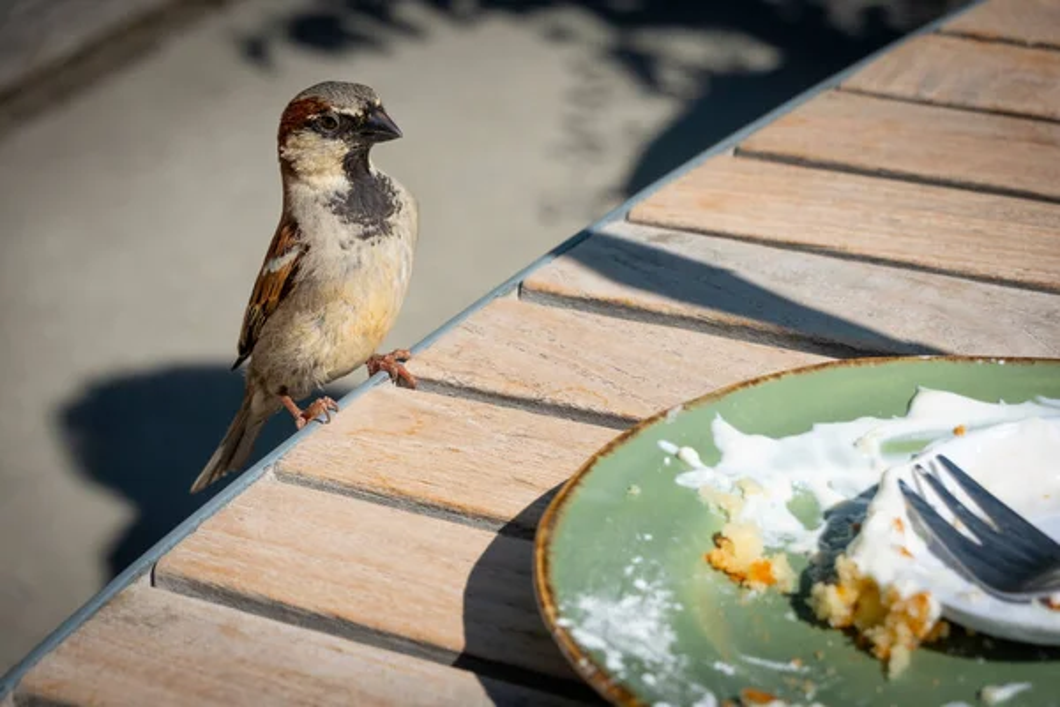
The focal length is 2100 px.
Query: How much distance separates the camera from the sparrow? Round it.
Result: Its depth is about 75 cm.
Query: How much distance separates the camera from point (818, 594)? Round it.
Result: Its depth is about 46 cm.
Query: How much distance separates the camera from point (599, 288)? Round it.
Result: Its depth is about 62 cm.
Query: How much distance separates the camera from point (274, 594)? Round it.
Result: Its depth is about 49 cm.
